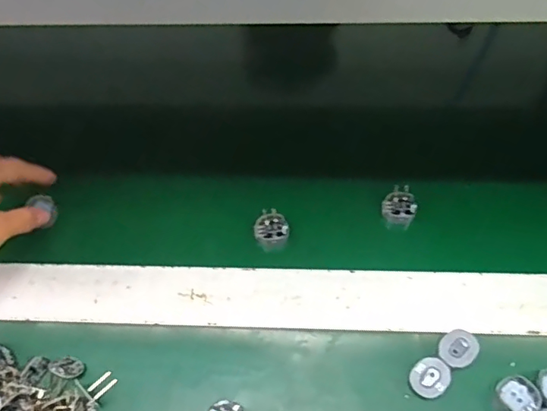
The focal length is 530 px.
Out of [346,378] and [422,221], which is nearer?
[346,378]

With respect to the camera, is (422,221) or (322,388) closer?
(322,388)

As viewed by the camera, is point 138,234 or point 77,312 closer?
point 77,312

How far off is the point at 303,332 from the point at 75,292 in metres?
0.19

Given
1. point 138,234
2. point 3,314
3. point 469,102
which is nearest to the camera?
point 3,314

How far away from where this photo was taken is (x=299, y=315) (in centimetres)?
41.2

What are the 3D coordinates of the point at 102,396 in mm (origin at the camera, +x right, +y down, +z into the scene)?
(-128, 142, 386)

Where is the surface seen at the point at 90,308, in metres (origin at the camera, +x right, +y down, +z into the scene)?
(-0.147, 0.083, 0.419)

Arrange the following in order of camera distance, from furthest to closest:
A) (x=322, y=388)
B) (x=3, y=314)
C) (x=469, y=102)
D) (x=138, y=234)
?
(x=469, y=102)
(x=138, y=234)
(x=3, y=314)
(x=322, y=388)

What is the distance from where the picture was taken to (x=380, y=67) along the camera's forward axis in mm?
1033

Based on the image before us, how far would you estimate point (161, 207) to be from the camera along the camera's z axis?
0.49m

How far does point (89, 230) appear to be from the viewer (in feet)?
1.60

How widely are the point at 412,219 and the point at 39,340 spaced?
0.33 meters

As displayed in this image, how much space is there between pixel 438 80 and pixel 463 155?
0.16 meters

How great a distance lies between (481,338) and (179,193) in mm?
284

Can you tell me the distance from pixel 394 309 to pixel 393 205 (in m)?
0.10

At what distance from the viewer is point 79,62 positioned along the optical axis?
4.045ft

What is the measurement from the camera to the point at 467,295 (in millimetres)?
412

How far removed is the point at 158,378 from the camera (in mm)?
392

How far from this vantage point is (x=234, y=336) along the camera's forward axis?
0.40 m

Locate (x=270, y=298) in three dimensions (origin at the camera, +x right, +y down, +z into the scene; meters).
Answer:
(-0.002, 0.074, 0.419)

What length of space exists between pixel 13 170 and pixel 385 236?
0.32 meters

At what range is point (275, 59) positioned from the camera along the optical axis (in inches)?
42.73
